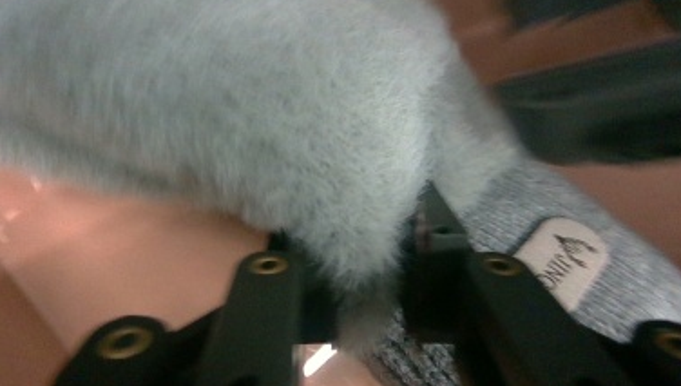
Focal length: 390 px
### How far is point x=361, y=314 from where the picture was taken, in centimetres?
8.9 centimetres

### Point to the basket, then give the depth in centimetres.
not in frame

